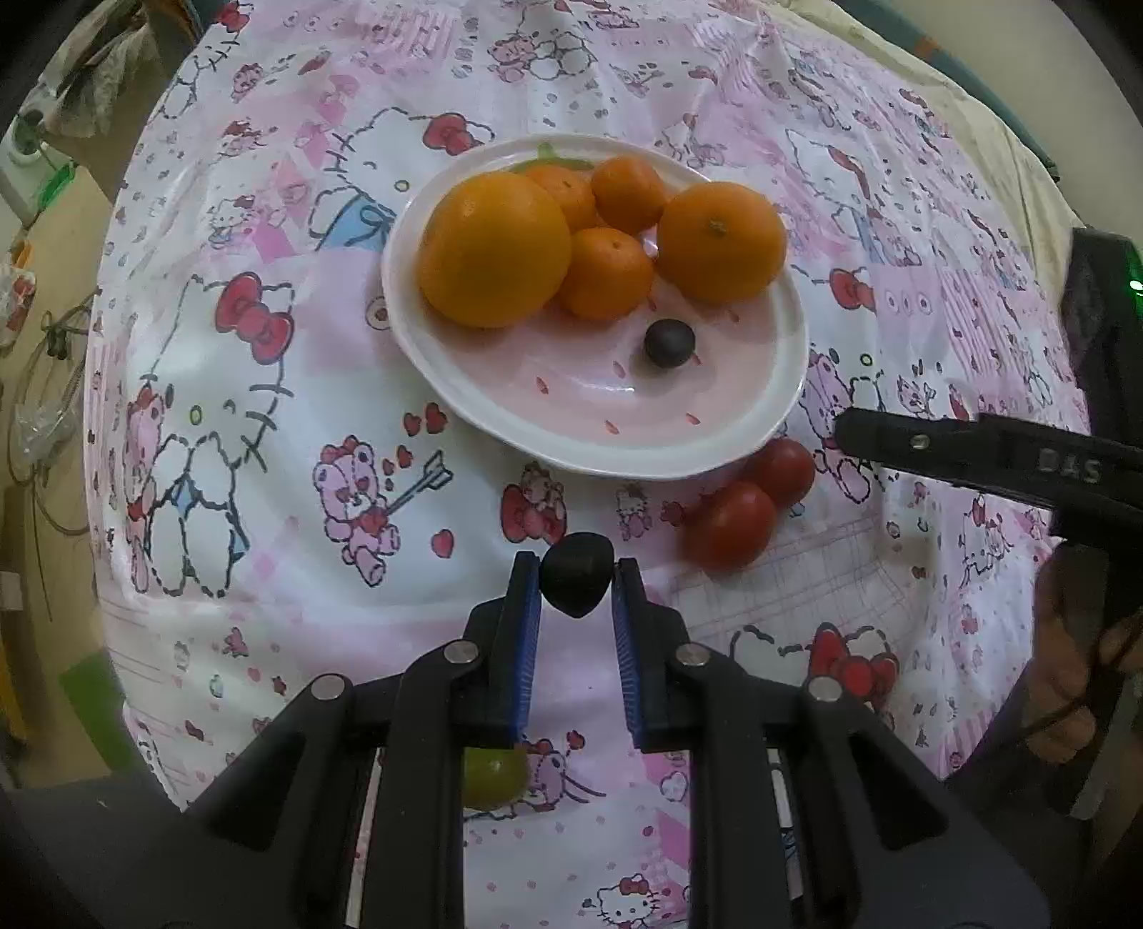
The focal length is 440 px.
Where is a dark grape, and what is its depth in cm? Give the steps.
Position in the image: (577, 574)
Edges: (555, 608), (596, 534)
Size in pixels = √((596 - 555)² + (608 - 534)²) = 85 px
Actual size ≈ 2.3 cm
Distance from the camera = focal length · actual size / size in pixels = 440 · 2.3 / 85 = 11.9 cm
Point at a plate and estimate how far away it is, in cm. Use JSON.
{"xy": [501, 422], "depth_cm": 14.5}
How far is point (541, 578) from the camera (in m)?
0.114
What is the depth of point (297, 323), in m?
0.146
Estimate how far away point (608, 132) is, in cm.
21.7
